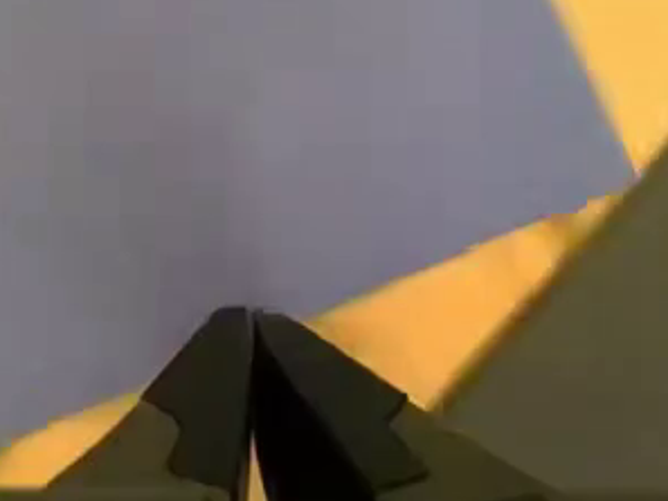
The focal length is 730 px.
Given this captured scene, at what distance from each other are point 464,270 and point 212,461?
6.6 cm

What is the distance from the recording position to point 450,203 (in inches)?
4.66

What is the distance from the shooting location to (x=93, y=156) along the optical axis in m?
0.110

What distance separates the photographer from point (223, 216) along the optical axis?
0.112 meters

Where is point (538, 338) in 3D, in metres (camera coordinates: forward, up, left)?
(0.119, -0.013, -0.030)

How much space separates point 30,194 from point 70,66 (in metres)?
0.022

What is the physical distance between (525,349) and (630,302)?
0.018 meters

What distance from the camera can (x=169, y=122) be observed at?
112 mm

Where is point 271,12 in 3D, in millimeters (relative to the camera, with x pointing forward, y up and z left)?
(116, 38, 10)

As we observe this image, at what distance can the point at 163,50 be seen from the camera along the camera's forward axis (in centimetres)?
11.3

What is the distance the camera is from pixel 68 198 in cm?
10.9

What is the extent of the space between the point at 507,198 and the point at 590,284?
1.8 centimetres

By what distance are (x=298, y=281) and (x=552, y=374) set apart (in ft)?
0.133

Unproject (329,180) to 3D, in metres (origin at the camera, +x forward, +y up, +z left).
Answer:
(0.116, 0.011, 0.001)

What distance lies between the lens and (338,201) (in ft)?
0.379

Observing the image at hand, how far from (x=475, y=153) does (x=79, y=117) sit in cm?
6.2

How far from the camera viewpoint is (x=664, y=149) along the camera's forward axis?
12.5 centimetres

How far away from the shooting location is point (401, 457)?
0.215 feet
